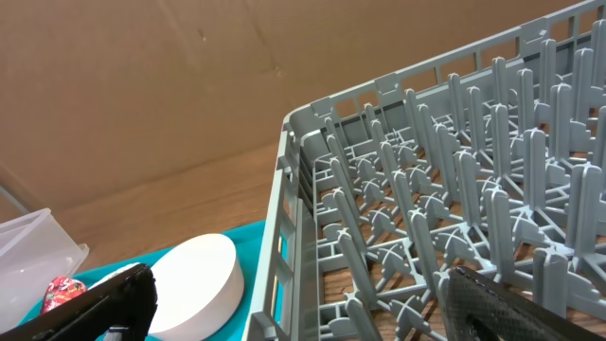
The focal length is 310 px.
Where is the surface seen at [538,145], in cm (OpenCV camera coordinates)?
(18.2, -1.8, 23.3)

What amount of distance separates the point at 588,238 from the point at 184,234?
18.77 inches

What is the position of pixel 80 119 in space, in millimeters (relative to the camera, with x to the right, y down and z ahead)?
(-497, -112, 689)

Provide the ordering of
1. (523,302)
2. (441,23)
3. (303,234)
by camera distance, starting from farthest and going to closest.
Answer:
(441,23) → (303,234) → (523,302)

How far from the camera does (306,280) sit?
0.26 meters

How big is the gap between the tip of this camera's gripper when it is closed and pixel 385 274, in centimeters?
19.3

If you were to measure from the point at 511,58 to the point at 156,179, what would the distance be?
0.74m

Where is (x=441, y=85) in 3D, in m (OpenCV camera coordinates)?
(0.195, -0.115, 0.422)

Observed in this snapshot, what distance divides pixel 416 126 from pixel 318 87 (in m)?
0.23

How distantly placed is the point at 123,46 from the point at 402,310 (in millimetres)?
648

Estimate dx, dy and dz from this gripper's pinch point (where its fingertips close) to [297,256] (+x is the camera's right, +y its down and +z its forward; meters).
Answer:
(-0.002, 0.040, 0.170)

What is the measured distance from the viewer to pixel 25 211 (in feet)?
2.90

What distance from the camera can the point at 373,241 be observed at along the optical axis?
30.8 cm

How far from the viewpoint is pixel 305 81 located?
0.58 m

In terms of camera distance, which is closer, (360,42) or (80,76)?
(360,42)

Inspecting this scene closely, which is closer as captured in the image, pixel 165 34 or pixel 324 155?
pixel 324 155

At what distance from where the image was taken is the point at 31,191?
32.89 inches

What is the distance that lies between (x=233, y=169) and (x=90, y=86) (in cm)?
35.3

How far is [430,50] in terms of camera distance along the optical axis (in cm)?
53.1

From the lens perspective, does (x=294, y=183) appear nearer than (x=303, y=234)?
No

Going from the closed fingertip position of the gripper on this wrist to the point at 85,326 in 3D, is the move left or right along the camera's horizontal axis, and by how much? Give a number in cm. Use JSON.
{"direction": "left", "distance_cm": 4.6}

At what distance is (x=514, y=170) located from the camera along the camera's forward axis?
30.8 cm

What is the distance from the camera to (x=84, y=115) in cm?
68.2

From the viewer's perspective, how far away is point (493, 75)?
386 millimetres

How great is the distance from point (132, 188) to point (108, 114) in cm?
19.2

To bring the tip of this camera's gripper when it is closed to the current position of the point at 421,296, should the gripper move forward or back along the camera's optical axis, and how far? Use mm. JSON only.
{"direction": "forward", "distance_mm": 151}

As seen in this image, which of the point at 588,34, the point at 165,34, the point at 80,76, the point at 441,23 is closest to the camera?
the point at 588,34
